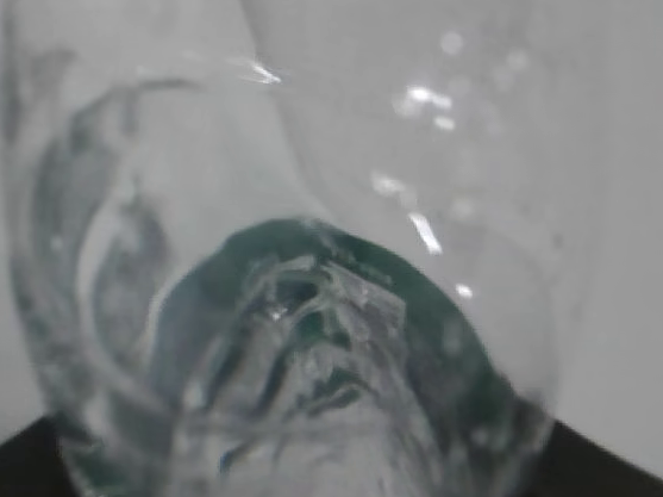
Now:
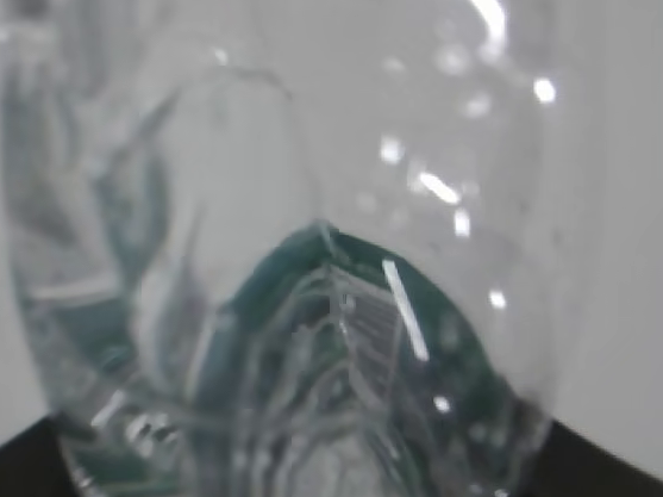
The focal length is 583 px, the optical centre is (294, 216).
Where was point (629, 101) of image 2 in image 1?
out of view
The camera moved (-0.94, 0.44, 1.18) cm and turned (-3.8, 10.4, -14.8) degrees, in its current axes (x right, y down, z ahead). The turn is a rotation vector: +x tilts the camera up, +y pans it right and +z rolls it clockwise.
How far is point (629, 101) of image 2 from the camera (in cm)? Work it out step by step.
Match in image 1: out of view, so can't triangulate
Depth ≈ 30.1 cm
